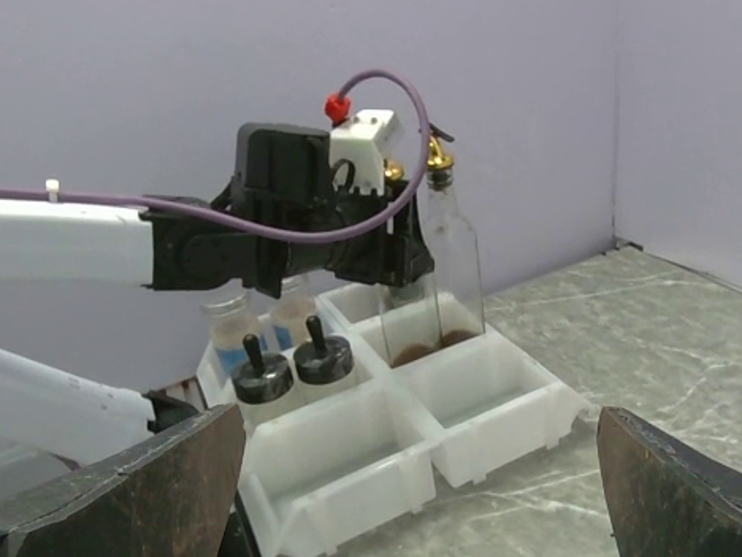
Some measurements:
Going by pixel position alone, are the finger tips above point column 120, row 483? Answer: yes
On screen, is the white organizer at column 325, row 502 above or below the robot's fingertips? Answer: below
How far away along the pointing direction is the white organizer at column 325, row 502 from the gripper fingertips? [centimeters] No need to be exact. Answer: 16
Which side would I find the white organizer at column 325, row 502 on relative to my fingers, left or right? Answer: left
